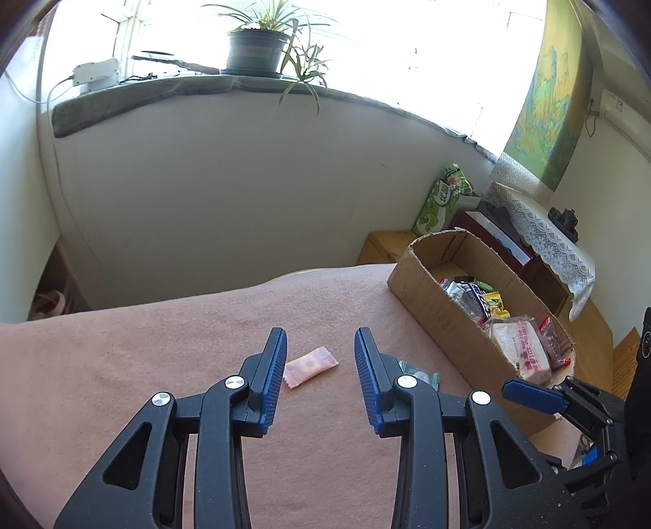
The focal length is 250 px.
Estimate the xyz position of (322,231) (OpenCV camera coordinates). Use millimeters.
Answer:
(4, -120, 761)

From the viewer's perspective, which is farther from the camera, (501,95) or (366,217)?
(501,95)

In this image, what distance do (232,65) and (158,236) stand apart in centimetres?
43.4

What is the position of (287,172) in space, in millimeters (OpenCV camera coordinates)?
(-80, -236, 570)

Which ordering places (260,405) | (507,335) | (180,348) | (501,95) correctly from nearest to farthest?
(260,405) → (180,348) → (507,335) → (501,95)

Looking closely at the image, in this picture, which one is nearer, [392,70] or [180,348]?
[180,348]

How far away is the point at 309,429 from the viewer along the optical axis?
6.33 inches

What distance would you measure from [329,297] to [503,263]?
0.26 metres

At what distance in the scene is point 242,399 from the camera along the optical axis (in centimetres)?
7.3

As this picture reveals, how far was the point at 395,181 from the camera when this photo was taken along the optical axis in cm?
73.9

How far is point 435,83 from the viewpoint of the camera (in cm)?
123.8

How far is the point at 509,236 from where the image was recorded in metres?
0.77

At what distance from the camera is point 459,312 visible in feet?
0.66

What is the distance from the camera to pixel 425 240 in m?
0.28

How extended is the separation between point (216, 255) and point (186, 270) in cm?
9.9

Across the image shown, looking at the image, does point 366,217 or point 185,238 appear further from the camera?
point 366,217

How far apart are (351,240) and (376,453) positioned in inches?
29.05

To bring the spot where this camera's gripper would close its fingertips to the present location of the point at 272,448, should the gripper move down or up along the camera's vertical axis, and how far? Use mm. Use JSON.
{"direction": "down", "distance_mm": 92}

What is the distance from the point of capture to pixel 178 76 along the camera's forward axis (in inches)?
12.35

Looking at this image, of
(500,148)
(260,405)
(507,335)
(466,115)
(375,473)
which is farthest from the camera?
(466,115)

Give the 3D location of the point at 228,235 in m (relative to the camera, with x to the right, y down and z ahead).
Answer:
(-0.241, -0.090, 0.618)

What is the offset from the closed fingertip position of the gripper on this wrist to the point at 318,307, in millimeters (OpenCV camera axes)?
(-2, 2, 117)

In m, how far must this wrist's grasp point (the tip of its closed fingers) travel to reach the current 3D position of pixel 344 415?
0.09

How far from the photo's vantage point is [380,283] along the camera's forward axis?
292 millimetres

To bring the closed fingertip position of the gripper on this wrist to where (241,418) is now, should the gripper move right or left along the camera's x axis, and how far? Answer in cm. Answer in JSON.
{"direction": "left", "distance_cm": 2.4}

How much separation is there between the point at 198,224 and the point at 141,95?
1.131ft
